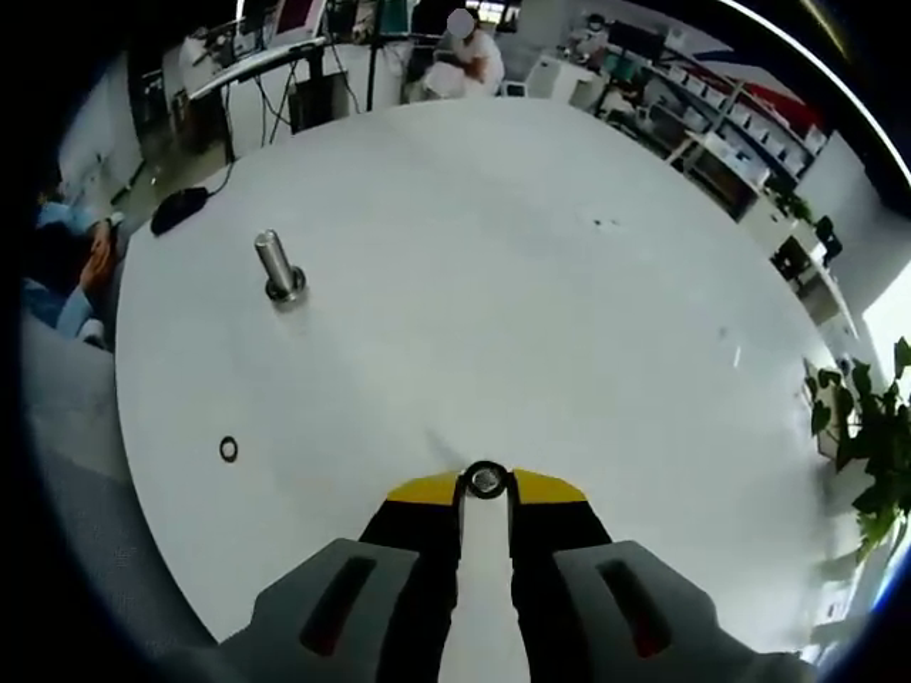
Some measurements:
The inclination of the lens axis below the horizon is 60°.
